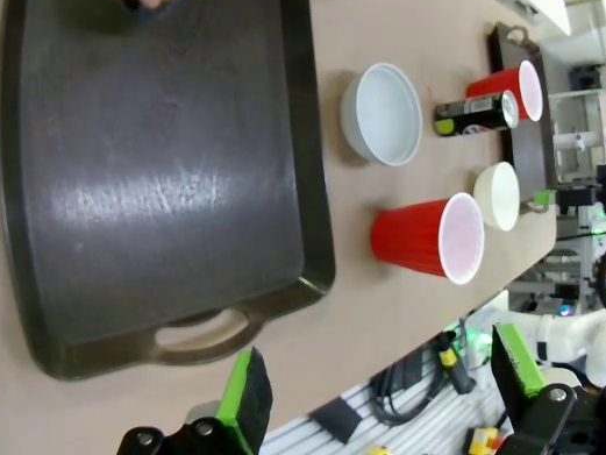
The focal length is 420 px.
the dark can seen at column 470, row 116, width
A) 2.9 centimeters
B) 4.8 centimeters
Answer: B) 4.8 centimeters
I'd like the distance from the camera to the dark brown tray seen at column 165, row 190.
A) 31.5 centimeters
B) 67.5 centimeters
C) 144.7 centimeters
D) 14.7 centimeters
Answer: A) 31.5 centimeters
